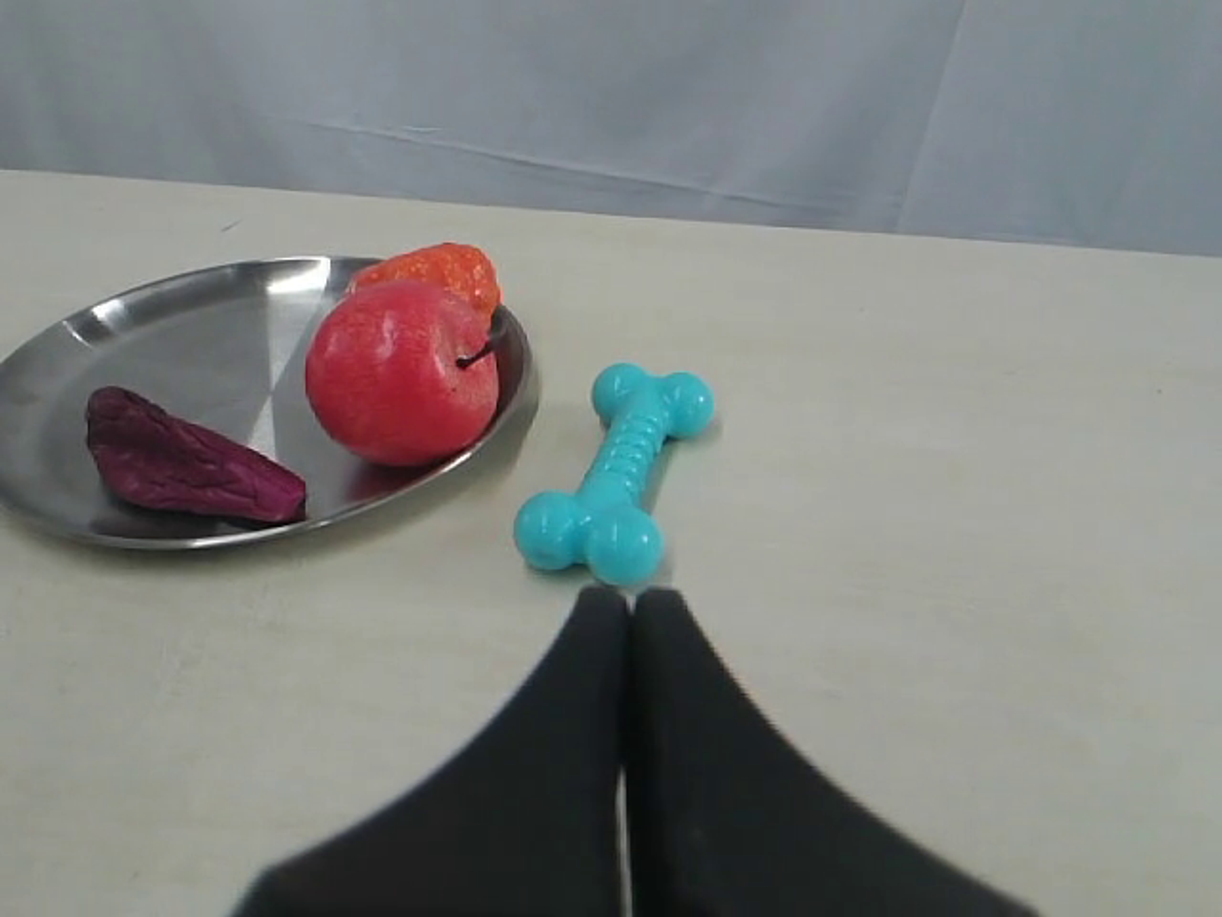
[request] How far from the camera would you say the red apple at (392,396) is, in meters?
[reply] Approx. 0.384 meters
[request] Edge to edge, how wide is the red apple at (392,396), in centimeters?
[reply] Approx. 8.0 centimeters
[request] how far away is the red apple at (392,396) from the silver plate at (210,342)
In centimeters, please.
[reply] Approx. 18.7 centimeters
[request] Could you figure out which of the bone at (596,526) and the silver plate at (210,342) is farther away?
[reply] The silver plate
